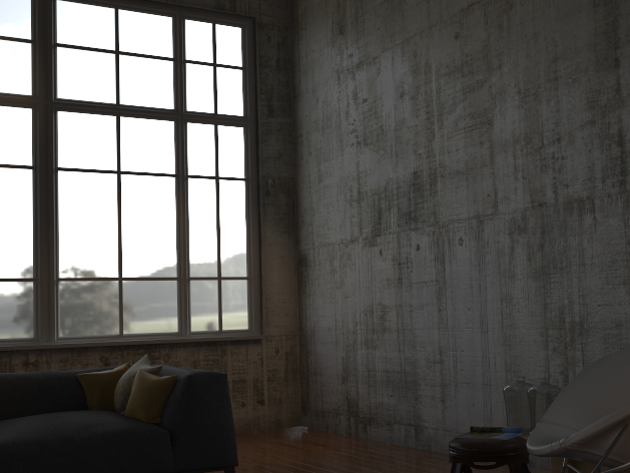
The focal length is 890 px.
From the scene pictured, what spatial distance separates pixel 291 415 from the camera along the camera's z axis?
30.6 ft

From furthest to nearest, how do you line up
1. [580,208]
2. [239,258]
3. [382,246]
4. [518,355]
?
[239,258], [382,246], [518,355], [580,208]

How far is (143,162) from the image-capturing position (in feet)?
29.3

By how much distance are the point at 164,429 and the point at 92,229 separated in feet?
12.2

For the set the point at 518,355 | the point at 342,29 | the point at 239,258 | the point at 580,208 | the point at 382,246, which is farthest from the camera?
the point at 239,258

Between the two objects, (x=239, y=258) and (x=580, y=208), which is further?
(x=239, y=258)

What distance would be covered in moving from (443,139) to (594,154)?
5.61ft

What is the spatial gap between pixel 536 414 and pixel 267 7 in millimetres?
5888

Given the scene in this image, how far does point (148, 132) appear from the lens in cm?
899

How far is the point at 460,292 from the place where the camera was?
695cm

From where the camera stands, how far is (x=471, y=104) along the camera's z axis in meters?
6.87

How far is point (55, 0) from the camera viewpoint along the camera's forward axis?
28.5 feet

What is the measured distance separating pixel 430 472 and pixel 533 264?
1.66m

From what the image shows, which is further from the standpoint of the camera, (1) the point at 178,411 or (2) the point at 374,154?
(2) the point at 374,154

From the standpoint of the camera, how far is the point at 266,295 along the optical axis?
933 cm

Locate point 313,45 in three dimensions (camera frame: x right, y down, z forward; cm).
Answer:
(0, -197, 926)

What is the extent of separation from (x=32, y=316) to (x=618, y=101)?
5523mm

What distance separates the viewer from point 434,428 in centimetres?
723

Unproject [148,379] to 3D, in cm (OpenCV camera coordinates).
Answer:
(-101, 87, 547)

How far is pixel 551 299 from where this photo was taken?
19.8 feet

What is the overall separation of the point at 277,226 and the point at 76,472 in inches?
188

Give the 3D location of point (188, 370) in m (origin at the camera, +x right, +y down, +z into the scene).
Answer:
(-0.77, 0.82, 5.52)
